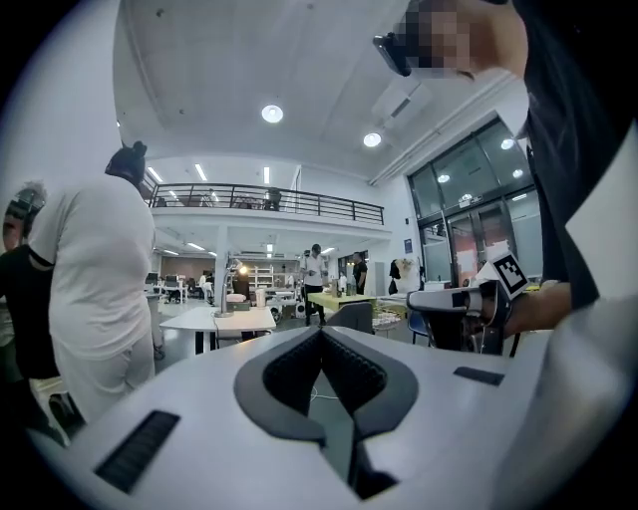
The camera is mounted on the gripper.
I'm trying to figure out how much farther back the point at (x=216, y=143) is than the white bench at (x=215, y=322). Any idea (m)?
About 2.81 m.
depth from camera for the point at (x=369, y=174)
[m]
About 5.41 m.
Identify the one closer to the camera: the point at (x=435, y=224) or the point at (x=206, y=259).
The point at (x=435, y=224).
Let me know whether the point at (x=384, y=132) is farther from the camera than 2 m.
Yes.
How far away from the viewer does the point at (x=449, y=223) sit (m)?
About 3.33 m.
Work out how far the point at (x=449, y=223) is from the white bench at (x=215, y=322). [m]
About 5.05 m.
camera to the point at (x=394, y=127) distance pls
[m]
About 3.32 m.
